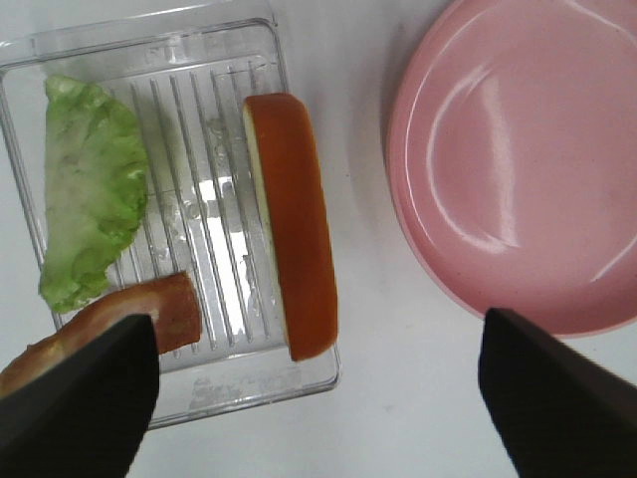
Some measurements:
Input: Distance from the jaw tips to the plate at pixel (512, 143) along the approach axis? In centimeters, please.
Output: Roughly 18.5 centimeters ahead of the tips.
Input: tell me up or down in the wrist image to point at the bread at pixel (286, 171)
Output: Up, in the image.
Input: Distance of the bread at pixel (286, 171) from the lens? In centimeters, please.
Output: It's 15.3 centimeters away.
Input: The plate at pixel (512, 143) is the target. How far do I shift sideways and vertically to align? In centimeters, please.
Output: That's 11.8 centimeters to the right and 0.9 centimeters up.
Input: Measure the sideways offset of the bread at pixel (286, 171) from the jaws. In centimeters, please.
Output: About 0.9 centimeters to the left.
